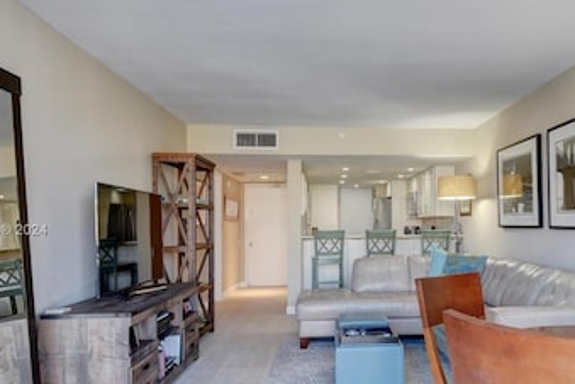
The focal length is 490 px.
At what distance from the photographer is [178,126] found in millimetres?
5849

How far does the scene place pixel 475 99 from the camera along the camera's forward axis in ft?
14.9

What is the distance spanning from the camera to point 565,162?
350 cm

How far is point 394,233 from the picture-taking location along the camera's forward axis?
5924mm

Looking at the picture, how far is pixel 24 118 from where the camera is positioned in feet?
9.87

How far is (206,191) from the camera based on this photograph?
18.6 ft

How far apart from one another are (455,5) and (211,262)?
356cm

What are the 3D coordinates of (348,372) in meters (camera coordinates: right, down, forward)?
(0.40, 1.16, 3.02)

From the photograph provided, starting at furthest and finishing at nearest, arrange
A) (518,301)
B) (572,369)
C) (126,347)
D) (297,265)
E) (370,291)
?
(297,265) > (370,291) > (518,301) > (126,347) > (572,369)

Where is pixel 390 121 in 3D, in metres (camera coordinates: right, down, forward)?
(1.23, -0.81, 5.60)

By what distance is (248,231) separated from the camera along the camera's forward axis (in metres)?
9.17

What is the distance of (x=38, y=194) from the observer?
3064mm

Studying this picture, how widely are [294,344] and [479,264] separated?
1.92m

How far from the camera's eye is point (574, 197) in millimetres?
3348

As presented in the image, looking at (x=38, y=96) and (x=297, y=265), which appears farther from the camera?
(x=297, y=265)

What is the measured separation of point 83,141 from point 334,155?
3.16m

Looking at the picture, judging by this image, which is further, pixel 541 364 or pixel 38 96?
pixel 38 96

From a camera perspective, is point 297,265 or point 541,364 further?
point 297,265

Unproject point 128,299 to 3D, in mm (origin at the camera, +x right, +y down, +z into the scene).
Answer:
(-1029, 732, 3437)

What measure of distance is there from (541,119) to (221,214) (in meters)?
4.88

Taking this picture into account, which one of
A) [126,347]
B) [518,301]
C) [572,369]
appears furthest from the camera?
[518,301]

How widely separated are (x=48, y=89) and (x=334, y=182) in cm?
722

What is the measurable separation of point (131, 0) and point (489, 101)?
3251mm
